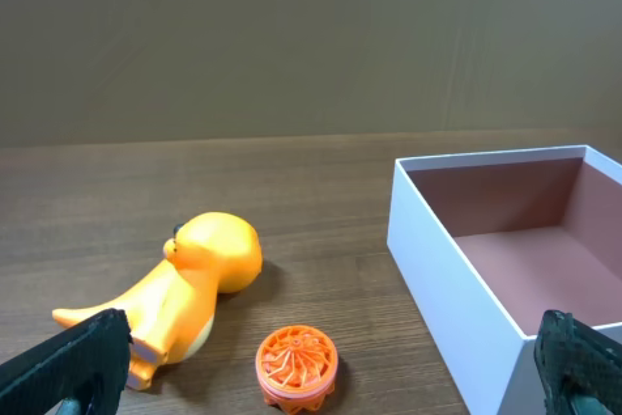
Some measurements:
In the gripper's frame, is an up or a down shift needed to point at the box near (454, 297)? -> down
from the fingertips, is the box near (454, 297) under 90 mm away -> no
